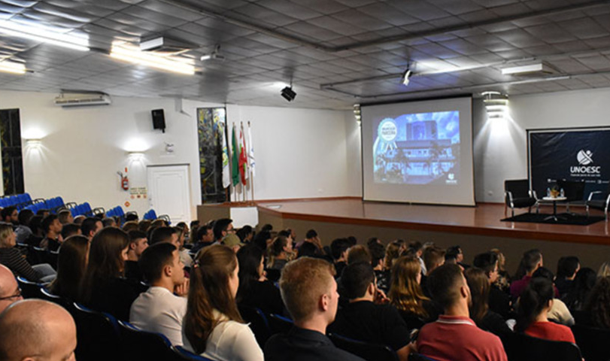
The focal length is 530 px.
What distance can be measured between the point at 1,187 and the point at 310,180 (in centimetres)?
932

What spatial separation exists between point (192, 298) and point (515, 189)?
38.1 ft

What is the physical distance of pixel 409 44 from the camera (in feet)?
28.1

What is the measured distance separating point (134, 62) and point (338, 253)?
5.85 m

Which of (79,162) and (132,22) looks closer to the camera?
(132,22)

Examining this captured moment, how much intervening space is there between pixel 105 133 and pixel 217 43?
7563mm

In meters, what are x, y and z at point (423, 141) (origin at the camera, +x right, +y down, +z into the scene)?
(3.50, -1.16, 15.45)

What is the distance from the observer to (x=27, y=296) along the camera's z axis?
3892mm

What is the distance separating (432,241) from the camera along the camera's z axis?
34.8 ft

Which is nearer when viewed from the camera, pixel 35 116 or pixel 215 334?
pixel 215 334

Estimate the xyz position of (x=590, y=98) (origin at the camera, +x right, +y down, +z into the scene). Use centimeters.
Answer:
(760, -218, 1397)

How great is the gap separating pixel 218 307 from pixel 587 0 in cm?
599

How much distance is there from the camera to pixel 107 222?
716 cm

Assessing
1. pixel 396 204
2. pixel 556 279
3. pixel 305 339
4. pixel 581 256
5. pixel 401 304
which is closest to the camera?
pixel 305 339

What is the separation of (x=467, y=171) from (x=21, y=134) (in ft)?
39.0

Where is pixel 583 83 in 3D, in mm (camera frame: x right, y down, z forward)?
(6959, -2417, 13100)

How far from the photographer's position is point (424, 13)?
22.2 ft

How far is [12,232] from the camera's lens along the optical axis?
4790mm

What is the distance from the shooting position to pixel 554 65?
10.6m

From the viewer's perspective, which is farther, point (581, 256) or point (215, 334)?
point (581, 256)

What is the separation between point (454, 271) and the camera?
2.72m

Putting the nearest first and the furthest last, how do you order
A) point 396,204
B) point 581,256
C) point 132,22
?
point 132,22
point 581,256
point 396,204

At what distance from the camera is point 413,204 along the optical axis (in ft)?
51.6
